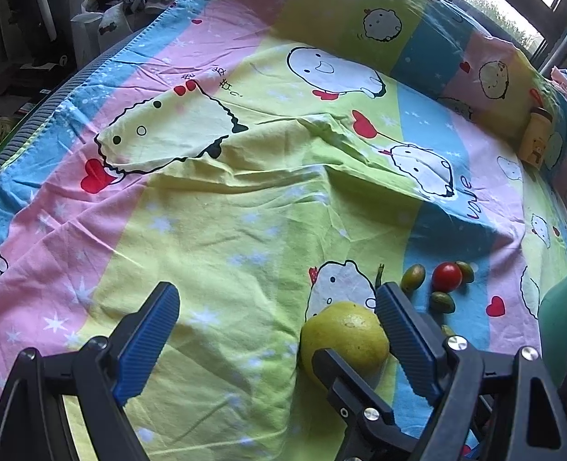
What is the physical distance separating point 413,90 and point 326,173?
0.345 metres

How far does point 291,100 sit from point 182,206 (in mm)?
193

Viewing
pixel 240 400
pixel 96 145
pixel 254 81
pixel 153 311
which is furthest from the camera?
pixel 254 81

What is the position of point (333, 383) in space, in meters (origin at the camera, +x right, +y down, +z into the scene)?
(0.023, 0.071, 0.115)

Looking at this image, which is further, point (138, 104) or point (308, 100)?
point (308, 100)

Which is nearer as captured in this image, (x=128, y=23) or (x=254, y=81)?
(x=254, y=81)

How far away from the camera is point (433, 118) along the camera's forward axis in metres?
0.395

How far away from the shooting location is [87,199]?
0.603ft

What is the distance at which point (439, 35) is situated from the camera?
0.387 meters

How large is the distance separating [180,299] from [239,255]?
5.2 centimetres

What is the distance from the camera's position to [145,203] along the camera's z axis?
0.199 meters

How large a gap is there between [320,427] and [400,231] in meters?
0.180

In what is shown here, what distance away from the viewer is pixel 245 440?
0.120 meters

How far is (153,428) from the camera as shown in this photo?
126 millimetres

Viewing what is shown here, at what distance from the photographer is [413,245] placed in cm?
24.6

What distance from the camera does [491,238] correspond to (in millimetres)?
256

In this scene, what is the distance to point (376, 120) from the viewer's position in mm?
332

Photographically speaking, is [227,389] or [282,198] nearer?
[227,389]

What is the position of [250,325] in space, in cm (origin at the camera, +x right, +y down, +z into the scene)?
(-2.0, 5.7, 16.1)

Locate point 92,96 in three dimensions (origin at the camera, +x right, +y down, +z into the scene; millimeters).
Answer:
(-208, -141, 225)

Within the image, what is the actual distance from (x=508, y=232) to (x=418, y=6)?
17.77 inches

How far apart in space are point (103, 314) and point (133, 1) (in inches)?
22.16

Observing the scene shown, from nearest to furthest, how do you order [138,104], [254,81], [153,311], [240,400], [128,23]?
[153,311]
[240,400]
[138,104]
[254,81]
[128,23]
